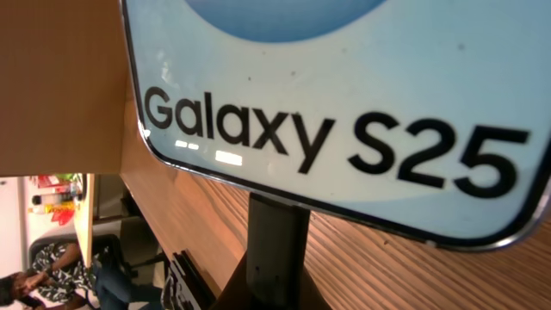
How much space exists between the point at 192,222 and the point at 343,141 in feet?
1.348

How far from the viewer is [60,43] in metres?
0.553

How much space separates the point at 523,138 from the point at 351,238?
0.197 m

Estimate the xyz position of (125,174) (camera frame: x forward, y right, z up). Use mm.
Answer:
(687, -365, -50)

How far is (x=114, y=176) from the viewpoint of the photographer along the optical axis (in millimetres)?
2050

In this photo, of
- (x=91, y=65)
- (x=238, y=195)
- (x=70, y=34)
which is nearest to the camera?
(x=238, y=195)

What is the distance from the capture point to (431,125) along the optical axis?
3.2cm

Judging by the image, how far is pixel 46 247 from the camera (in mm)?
2057

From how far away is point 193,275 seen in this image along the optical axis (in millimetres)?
396

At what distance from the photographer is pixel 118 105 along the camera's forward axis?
663mm

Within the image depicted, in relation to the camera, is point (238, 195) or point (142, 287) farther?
point (142, 287)

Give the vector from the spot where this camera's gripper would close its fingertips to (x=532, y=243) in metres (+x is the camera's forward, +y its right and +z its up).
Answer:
(0.040, 0.127, -0.009)

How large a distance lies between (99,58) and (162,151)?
682 mm

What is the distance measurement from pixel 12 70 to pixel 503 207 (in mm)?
732

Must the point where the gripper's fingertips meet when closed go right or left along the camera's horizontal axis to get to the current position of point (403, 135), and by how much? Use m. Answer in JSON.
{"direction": "right", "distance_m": 0.016}

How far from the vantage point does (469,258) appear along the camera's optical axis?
155 millimetres

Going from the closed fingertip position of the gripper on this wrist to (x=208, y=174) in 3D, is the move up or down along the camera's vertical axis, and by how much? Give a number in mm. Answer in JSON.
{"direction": "up", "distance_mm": 31}

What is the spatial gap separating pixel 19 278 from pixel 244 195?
2508 mm

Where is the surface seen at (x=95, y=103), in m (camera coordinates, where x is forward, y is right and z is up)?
(0.633, -0.404, 0.115)

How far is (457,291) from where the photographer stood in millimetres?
159

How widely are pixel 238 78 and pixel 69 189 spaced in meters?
2.304

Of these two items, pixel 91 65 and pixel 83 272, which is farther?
pixel 83 272

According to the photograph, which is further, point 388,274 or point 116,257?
point 116,257

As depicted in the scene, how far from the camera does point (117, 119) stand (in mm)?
672

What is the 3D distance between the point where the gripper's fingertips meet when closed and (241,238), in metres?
0.237

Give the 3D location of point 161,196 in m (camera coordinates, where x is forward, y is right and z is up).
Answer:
(0.506, -0.202, -0.077)

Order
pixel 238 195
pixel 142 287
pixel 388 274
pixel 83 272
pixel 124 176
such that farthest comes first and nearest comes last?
pixel 142 287 > pixel 83 272 > pixel 124 176 > pixel 238 195 > pixel 388 274
